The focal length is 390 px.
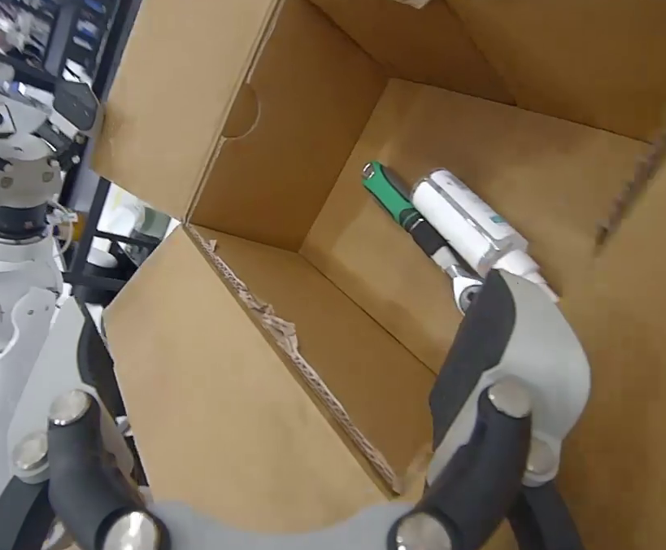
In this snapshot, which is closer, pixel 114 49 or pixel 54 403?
pixel 54 403

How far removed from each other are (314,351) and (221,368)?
0.063 m

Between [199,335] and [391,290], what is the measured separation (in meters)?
0.186

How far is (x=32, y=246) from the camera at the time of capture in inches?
14.71

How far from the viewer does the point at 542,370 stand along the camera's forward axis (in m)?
0.082

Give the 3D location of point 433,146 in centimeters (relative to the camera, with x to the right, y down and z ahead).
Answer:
(9.8, -12.3, 38.1)

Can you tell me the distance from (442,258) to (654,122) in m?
0.165

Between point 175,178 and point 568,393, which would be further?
point 175,178

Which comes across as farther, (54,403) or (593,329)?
(593,329)

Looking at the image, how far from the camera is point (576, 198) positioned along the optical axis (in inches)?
11.56

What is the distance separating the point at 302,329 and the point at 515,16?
9.23 inches

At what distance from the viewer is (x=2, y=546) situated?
0.065 meters

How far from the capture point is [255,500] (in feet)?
0.703

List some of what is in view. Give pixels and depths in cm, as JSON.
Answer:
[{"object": "bottle", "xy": [468, 218], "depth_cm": 31.0}]

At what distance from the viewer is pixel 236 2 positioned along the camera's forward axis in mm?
317

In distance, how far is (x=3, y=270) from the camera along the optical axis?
0.365 metres

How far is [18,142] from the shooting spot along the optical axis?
32.9 cm

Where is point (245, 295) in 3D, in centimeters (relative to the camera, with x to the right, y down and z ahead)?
(-6.6, 1.7, 29.0)
